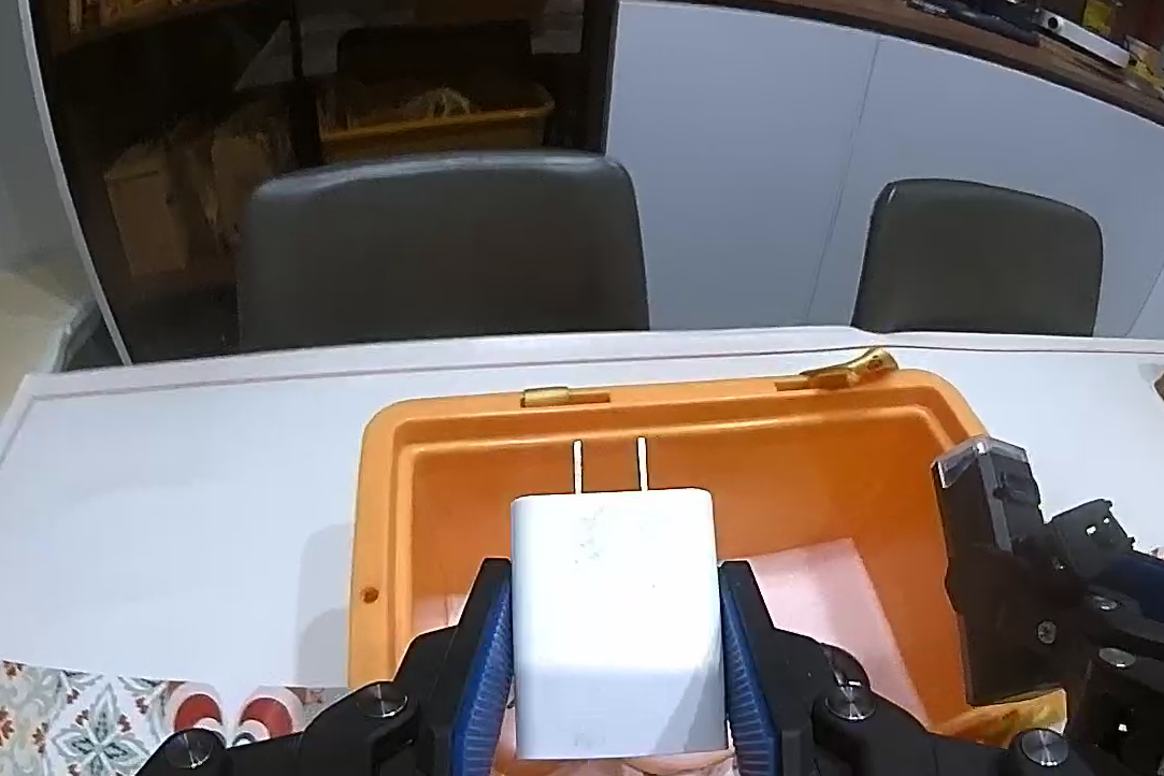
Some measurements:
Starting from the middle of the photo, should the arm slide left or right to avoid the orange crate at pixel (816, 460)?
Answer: left
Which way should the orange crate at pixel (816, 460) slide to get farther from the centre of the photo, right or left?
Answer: right
